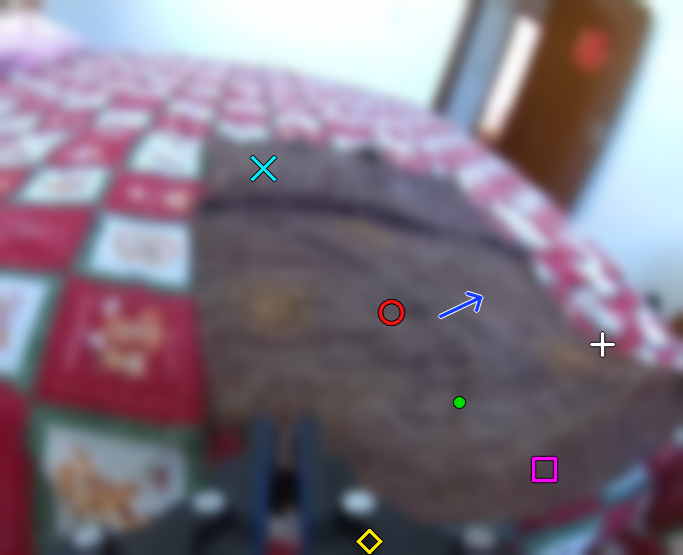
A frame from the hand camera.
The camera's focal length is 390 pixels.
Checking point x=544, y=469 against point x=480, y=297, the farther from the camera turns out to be point x=480, y=297.
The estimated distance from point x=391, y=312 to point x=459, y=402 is 8.0 centimetres.
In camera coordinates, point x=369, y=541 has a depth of 6.1 centimetres.
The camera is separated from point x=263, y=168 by 40.7 centimetres.
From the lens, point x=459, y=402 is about 23.1 centimetres away.
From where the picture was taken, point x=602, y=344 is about 36.5 centimetres away.
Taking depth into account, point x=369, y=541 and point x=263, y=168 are 39.5 centimetres apart.
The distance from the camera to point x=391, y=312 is 27.5 centimetres.
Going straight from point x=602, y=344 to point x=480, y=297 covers 18.3 centimetres.
